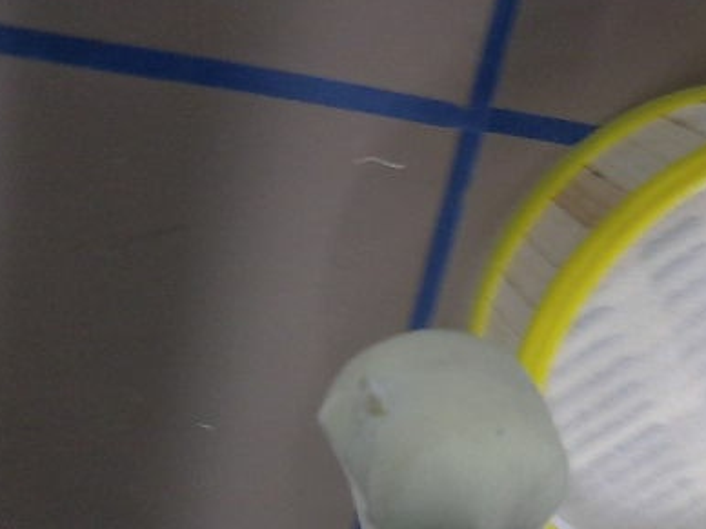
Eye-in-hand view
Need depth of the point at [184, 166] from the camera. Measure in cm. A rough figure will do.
32 centimetres
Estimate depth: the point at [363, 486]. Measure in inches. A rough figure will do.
6 inches
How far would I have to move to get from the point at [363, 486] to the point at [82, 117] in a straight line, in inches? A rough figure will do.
8 inches
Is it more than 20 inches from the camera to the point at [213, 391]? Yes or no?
no
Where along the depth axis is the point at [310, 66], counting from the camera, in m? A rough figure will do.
0.31 metres
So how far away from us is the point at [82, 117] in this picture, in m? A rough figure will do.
0.30 metres
